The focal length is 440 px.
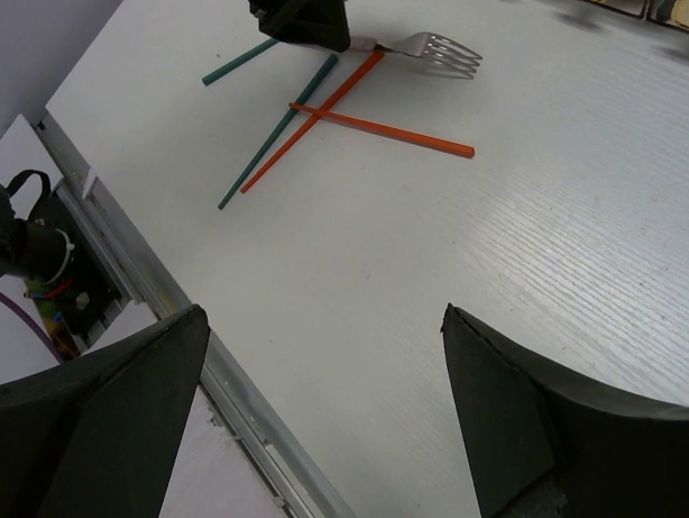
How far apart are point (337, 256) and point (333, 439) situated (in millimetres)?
145

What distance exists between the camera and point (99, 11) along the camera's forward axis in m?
0.652

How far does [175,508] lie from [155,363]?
1.099 ft

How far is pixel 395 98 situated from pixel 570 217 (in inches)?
7.14

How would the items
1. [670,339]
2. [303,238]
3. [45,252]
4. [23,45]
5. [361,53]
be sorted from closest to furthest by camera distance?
[670,339]
[303,238]
[361,53]
[45,252]
[23,45]

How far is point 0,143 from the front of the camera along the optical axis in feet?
2.154

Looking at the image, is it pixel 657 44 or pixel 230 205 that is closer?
pixel 657 44

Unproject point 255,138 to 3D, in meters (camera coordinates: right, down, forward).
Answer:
(-0.091, -0.122, 0.449)

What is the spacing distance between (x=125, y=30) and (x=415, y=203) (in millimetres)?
521

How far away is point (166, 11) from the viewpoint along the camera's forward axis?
1.903 ft

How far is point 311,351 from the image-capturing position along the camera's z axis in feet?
1.178

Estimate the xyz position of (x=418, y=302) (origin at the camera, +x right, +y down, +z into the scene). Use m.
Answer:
(0.056, 0.033, 0.333)

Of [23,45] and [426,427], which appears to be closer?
[426,427]

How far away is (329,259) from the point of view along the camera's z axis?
0.376 meters

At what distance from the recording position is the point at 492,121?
13.68 inches

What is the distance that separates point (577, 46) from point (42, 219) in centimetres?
61.0

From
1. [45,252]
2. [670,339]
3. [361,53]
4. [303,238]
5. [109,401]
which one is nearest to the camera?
[109,401]

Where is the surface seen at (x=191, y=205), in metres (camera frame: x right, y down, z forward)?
(-0.161, -0.057, 0.463)

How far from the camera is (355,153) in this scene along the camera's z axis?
0.393 m

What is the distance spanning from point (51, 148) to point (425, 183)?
554 millimetres

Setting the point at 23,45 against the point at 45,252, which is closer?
the point at 45,252

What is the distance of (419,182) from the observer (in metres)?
0.360

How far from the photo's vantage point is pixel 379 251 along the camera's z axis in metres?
0.358
